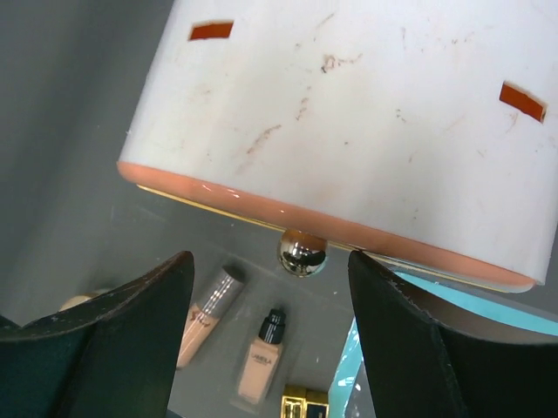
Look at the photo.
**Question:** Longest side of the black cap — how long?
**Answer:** 3.3 cm

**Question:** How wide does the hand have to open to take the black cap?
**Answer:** 2.3 cm

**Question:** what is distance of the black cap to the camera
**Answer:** 33.9 cm

